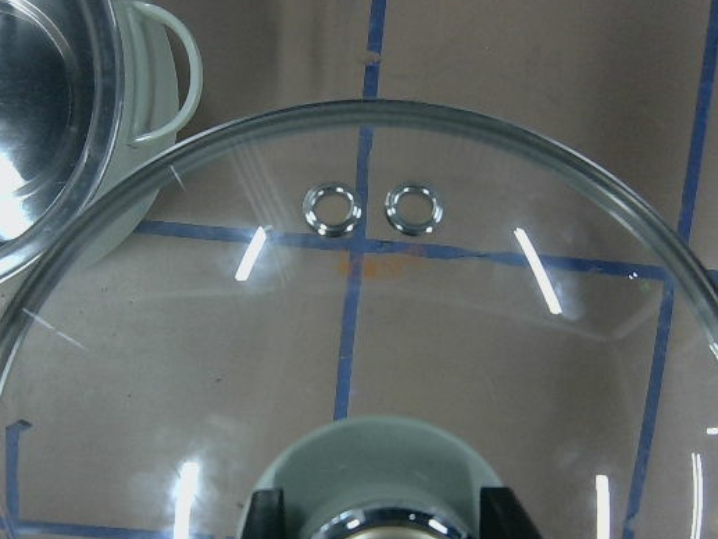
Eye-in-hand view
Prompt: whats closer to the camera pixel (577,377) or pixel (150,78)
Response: Pixel (150,78)

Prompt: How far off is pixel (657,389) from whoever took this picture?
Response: 47 cm

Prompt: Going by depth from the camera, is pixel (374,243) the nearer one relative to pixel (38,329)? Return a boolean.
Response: False

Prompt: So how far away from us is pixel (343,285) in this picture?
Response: 47 cm

